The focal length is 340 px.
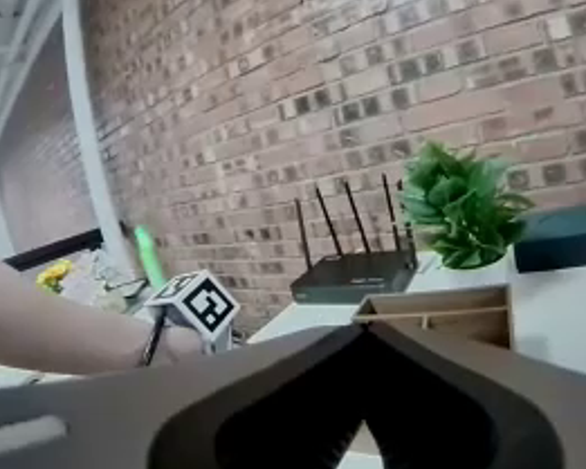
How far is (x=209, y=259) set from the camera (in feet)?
4.541

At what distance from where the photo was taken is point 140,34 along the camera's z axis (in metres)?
1.250

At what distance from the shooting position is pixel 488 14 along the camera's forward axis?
1.724ft

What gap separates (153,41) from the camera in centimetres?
120.2

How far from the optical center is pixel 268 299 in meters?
1.249

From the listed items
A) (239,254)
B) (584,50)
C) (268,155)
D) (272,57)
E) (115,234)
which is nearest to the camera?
(584,50)

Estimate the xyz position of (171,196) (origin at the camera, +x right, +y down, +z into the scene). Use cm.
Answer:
(-49.9, -14.5, 141.0)

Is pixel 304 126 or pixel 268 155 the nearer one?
pixel 304 126

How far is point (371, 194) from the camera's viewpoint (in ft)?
2.807

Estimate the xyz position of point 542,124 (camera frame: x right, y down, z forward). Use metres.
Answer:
(0.502, -0.210, 0.544)

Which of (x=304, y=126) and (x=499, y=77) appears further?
(x=304, y=126)

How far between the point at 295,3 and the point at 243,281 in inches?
37.46

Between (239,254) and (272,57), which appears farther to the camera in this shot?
(239,254)

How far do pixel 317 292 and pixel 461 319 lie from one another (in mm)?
406

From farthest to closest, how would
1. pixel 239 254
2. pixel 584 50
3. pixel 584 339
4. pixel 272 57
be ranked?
pixel 239 254 > pixel 272 57 > pixel 584 50 > pixel 584 339

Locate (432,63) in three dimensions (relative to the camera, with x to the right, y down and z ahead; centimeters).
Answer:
(29.9, -37.4, 64.1)

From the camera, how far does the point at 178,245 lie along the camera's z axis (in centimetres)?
149.5

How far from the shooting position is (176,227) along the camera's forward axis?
1.461 m

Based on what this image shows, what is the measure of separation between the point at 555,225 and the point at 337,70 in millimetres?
625

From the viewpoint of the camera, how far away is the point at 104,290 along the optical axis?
92.4 cm

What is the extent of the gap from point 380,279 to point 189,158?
89.8 centimetres

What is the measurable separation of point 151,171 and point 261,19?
0.846 meters

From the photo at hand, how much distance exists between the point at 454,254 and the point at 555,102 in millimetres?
408
